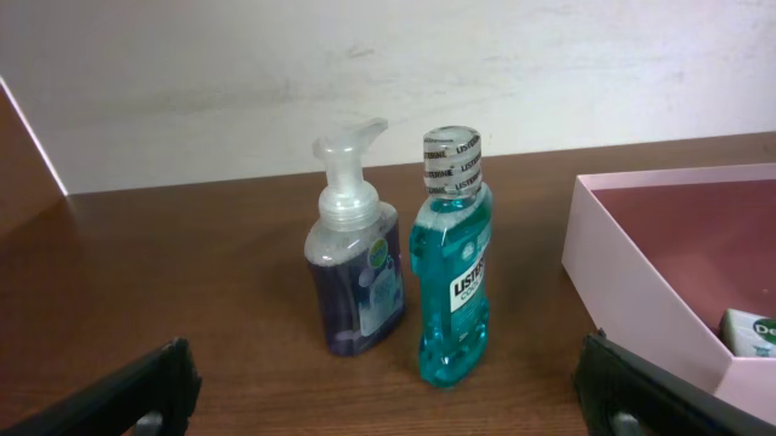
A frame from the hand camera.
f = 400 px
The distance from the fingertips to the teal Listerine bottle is 4.9in.
